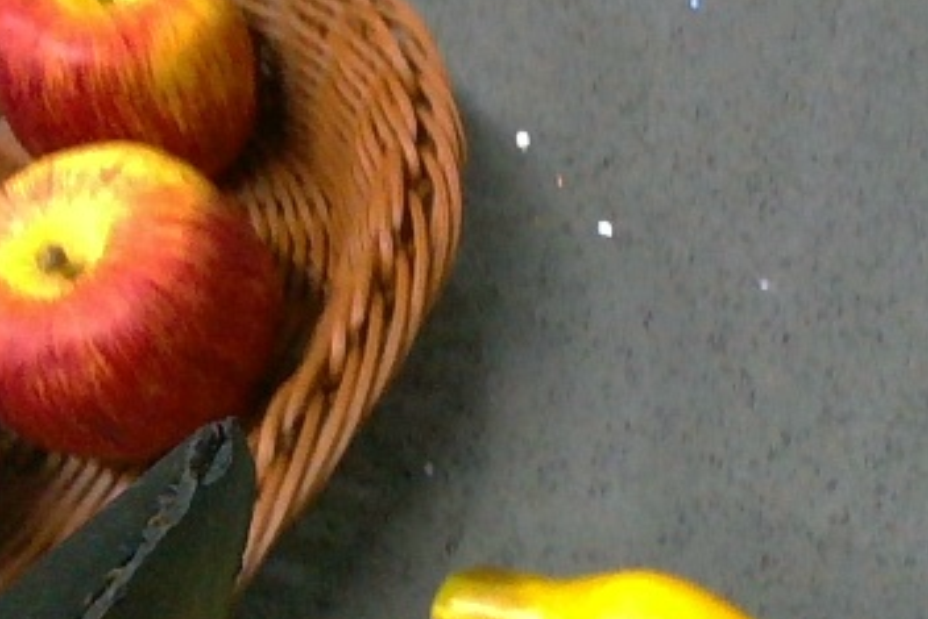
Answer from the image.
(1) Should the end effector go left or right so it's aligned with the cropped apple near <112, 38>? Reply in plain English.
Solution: Hmm, left.
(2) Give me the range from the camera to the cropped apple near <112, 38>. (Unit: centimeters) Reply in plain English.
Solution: 26 centimetres.
